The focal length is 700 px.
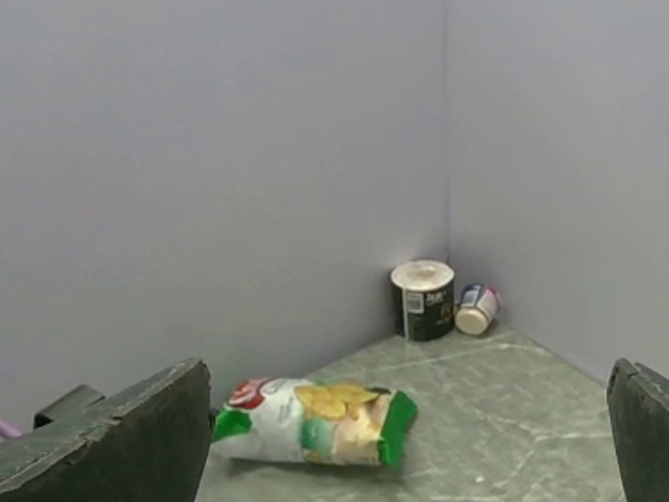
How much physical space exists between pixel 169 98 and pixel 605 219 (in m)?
0.576

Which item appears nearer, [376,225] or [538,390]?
[538,390]

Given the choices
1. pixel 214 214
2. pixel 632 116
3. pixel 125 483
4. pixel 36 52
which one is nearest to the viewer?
pixel 125 483

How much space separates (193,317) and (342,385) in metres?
0.228

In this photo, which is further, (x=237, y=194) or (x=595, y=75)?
(x=237, y=194)

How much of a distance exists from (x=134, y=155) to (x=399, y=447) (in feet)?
1.568

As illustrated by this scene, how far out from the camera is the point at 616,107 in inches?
33.31

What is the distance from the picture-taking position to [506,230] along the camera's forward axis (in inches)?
42.79

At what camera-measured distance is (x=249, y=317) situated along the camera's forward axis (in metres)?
1.040

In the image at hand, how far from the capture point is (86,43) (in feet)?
2.614

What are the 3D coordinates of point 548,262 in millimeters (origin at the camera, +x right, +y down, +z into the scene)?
(325, 17, 1031)

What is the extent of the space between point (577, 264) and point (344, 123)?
1.283 feet

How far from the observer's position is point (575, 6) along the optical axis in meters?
0.853

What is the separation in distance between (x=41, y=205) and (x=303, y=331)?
1.393 feet

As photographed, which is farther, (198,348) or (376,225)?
(376,225)

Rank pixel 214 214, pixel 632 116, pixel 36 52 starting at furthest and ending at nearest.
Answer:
pixel 214 214
pixel 632 116
pixel 36 52

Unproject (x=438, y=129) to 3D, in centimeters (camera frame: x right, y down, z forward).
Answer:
(16.6, -19.2, 110.7)

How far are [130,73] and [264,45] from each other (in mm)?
168

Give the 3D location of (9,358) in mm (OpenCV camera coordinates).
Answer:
(-378, 128, 872)

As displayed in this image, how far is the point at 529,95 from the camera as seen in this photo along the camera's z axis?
959mm

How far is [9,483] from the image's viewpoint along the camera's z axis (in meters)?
0.087

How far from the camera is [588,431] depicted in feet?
3.025

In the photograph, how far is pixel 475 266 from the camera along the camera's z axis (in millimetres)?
1180
